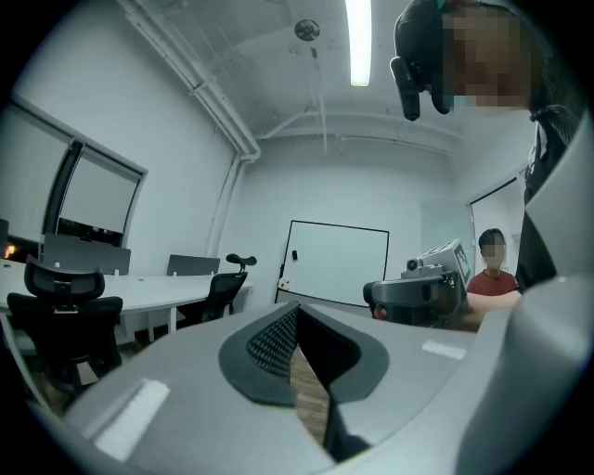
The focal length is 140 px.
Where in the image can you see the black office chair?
[61,314]

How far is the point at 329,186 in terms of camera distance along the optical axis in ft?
6.676

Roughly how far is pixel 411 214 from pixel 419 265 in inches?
83.90

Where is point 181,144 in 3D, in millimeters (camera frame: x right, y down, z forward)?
(-1344, -1061, 1195)

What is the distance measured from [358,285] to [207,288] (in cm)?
165.4

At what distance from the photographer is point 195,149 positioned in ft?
4.601

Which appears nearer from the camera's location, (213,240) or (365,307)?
(365,307)

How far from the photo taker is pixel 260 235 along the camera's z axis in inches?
83.14

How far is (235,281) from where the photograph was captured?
53.76 inches

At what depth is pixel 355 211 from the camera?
188.1 cm

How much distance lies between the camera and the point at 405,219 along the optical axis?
5.559 feet

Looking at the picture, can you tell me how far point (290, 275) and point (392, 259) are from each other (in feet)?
4.446

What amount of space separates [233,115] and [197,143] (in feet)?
1.924

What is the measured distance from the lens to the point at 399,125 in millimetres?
1659

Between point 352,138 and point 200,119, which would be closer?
point 200,119

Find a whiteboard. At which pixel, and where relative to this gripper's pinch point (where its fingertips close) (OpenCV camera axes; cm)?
[340,264], offset (49.9, 29.8, 144.6)

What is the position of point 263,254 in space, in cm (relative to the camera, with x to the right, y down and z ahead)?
(-49.3, 30.2, 204.7)

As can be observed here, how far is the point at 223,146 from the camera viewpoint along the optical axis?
183.5 centimetres

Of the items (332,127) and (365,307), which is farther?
(332,127)
